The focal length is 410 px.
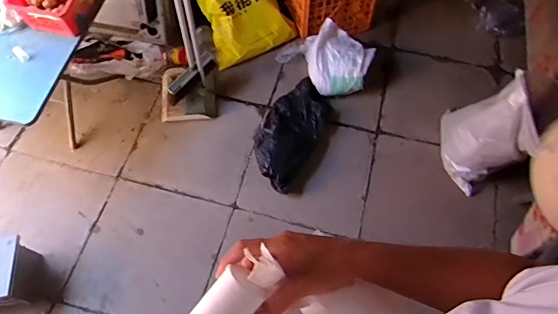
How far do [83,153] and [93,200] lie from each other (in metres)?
0.25

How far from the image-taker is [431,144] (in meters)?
1.88

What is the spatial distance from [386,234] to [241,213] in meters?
0.60

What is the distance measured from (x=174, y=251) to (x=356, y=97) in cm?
108.9

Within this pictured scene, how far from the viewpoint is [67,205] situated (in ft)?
5.61

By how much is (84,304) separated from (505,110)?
1674mm

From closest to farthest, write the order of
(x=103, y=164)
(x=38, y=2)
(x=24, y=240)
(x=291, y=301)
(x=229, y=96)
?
(x=291, y=301) → (x=38, y=2) → (x=24, y=240) → (x=103, y=164) → (x=229, y=96)

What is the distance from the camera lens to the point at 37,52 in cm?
145.6

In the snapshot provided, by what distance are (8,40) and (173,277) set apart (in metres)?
1.06

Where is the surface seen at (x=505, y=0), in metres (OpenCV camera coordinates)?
(1.347, -0.931, 2.412)

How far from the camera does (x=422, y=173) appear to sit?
5.835ft

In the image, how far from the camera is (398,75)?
6.712 feet

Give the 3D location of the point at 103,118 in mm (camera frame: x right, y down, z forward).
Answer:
(-825, -180, 1911)

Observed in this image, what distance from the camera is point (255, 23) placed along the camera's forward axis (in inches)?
81.38

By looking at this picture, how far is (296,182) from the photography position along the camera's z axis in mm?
1691

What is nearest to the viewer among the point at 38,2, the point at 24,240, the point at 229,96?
the point at 38,2

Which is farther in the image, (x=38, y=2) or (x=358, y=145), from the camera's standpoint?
(x=358, y=145)

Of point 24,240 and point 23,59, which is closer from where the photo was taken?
point 23,59

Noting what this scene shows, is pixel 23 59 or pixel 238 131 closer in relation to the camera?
pixel 23 59

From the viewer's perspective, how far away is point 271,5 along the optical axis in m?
2.05

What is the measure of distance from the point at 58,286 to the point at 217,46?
50.86 inches

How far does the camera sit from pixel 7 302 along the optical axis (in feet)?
4.80

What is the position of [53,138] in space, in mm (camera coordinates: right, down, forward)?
(-1032, -86, 1856)
